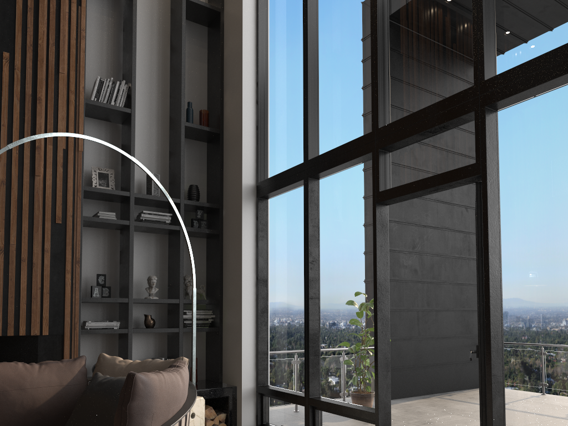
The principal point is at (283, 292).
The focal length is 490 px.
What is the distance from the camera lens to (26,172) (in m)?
4.04

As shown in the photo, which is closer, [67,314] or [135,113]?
[67,314]

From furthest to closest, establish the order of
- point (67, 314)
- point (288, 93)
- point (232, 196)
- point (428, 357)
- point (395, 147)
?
point (428, 357) > point (232, 196) > point (288, 93) > point (67, 314) > point (395, 147)

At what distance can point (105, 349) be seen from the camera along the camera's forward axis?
4806mm

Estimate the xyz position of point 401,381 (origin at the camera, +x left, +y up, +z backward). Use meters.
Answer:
(-1.66, -1.27, -6.85)

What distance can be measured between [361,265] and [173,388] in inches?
72.3

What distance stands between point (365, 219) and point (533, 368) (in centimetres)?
166

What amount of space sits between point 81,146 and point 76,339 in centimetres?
170

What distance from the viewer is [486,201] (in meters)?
2.78

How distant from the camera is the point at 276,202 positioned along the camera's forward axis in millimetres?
4839

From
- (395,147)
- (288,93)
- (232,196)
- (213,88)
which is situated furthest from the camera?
(213,88)

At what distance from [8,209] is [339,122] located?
2.82 metres

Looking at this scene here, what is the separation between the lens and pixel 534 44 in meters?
2.68

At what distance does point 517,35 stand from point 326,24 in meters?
1.97

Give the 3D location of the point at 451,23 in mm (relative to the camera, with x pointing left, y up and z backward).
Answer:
(-1084, 1735, -3138)

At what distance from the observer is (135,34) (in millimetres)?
4772

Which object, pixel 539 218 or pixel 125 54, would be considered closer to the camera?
pixel 539 218

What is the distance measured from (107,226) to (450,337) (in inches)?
207

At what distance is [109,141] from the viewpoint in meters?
4.92

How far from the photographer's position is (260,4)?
5056 mm

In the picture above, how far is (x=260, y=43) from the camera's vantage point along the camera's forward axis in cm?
503

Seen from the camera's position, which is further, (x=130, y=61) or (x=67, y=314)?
(x=130, y=61)

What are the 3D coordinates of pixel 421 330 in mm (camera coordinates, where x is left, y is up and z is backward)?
(-2025, -562, -7131)
